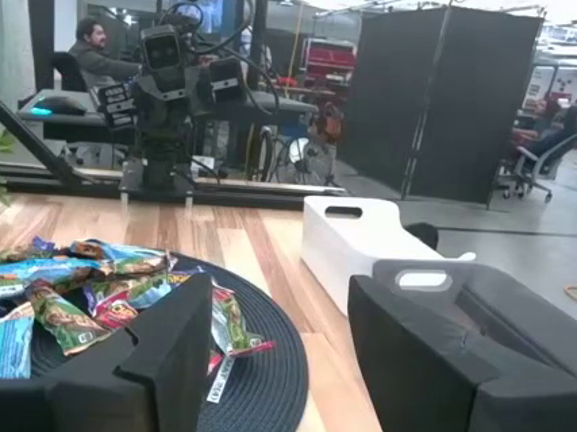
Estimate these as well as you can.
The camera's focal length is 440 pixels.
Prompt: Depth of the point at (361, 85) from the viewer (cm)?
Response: about 467.9 centimetres

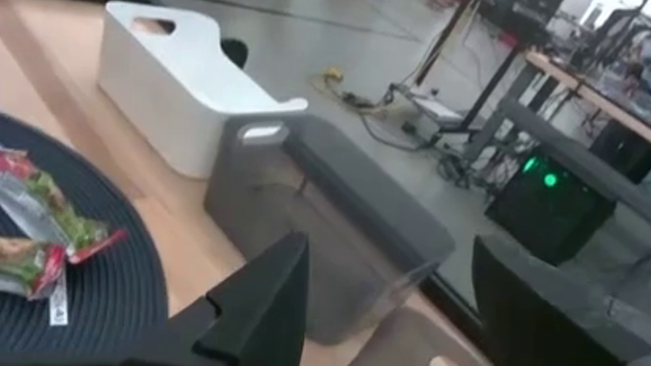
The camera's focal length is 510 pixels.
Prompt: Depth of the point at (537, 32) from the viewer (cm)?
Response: about 310.7 centimetres

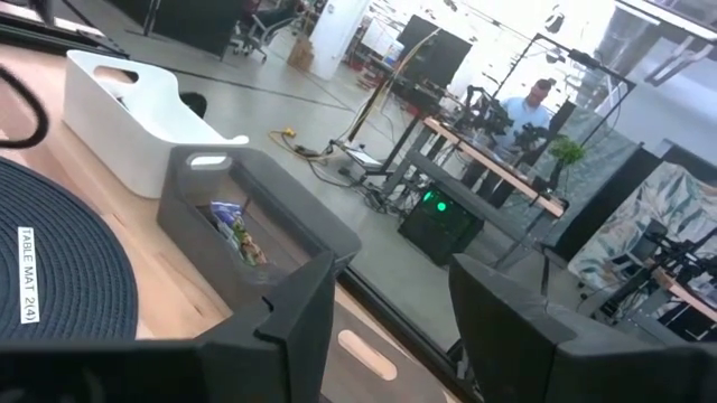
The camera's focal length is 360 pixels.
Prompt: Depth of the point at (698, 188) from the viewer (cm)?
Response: about 368.5 centimetres

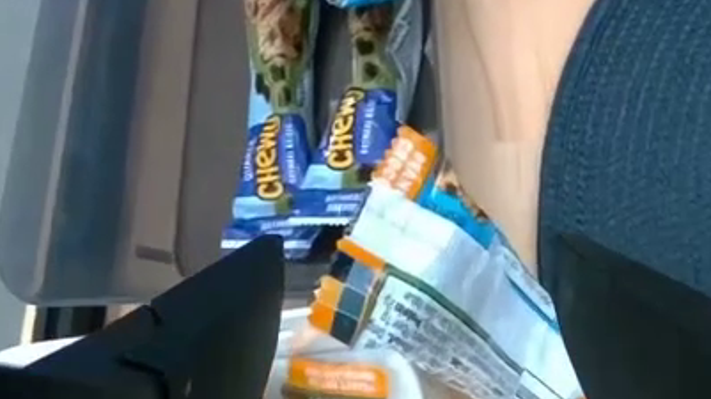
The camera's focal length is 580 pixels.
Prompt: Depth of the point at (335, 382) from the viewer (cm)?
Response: about 21.0 centimetres

